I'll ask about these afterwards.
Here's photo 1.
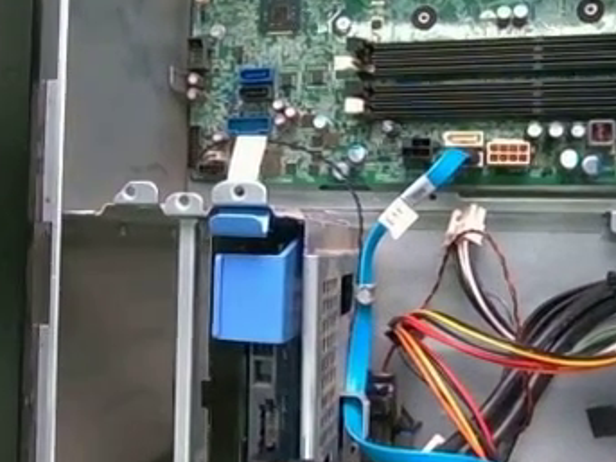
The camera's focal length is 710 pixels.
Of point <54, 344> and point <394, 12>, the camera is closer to point <54, 344>.
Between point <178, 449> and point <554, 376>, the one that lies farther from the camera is point <554, 376>.
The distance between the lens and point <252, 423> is 21.7 cm.
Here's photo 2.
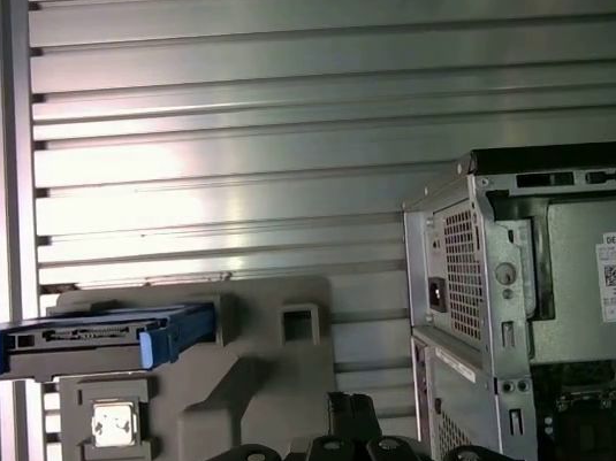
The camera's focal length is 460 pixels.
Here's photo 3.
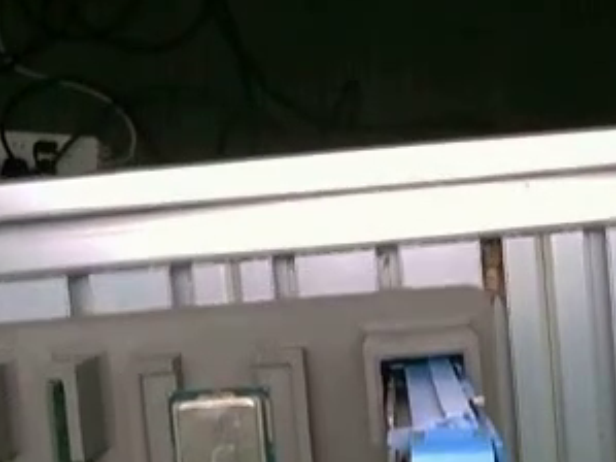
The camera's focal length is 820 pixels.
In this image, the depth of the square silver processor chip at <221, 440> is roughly 29.9 cm.
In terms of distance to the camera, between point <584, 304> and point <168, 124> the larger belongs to point <168, 124>.
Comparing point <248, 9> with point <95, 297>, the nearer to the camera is point <95, 297>.
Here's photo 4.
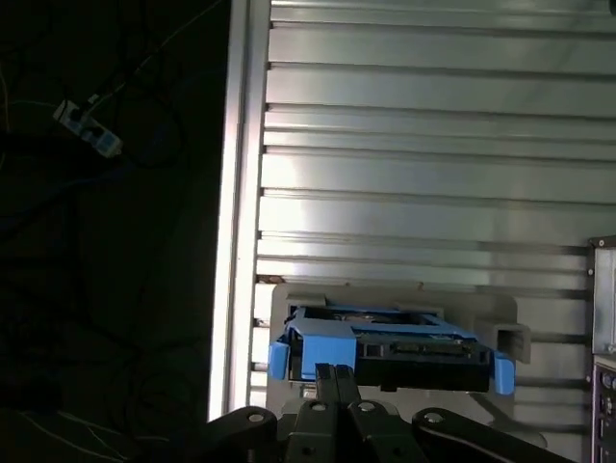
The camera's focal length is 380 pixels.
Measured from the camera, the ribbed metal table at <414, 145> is 35.1 cm away.
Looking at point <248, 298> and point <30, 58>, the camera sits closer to point <248, 298>.
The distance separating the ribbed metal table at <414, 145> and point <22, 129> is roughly 134.2 cm.
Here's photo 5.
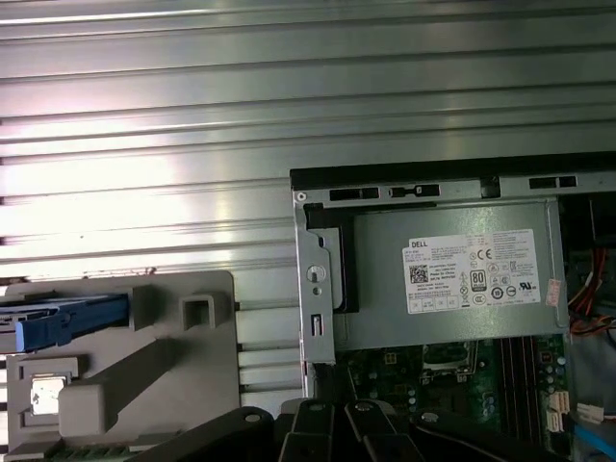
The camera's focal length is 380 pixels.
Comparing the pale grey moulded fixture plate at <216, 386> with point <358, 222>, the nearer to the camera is point <358, 222>.
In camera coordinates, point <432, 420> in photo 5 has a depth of 10.6 cm.
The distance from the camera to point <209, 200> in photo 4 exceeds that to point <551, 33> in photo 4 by 84.2 cm.
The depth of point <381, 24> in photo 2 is 38.6 cm.
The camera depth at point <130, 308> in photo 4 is 118.3 cm.
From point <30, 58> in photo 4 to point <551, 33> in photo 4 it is 146.1 cm.
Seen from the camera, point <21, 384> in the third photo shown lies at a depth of 31.7 cm.
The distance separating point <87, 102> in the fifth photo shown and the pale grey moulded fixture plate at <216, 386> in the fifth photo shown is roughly 30.9 cm.
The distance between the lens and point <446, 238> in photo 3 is 30.9 cm.
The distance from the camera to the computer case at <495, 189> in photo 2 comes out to 20.5 cm.
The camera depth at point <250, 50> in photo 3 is 116.2 cm.
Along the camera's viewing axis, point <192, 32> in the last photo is 38.4 cm out.
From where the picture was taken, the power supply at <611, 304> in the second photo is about 21.0 cm away.
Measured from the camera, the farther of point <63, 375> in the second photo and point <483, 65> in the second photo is point <483, 65> in the second photo.
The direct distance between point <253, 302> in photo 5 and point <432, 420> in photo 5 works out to 27.9 cm.
